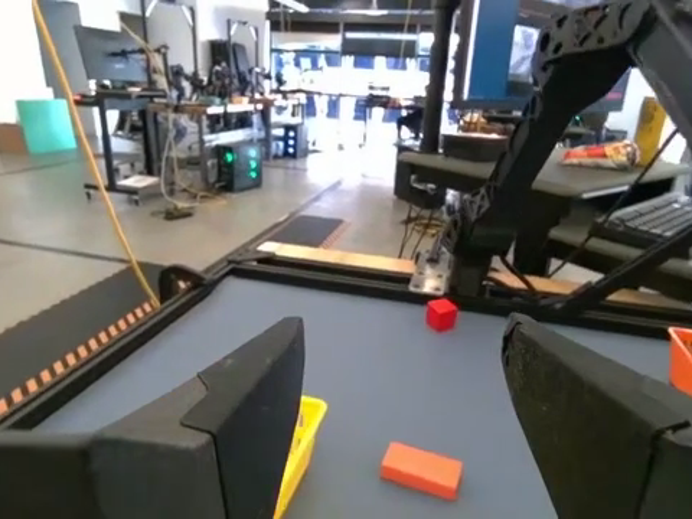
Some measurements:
Prompt: Operator question: is the salmon-orange block to the gripper's left in this view?
[1] Yes
[2] No
Response: [2] No

Prompt: How deep is the salmon-orange block relative to the fingertips, in the gripper's pointing direction?
[1] 20.2 cm
[2] 13.6 cm
Response: [1] 20.2 cm

Prompt: Vertically, in the gripper's view, how far is the salmon-orange block from the jaws' center line?
[1] down 23.0 cm
[2] up 23.0 cm
Response: [1] down 23.0 cm

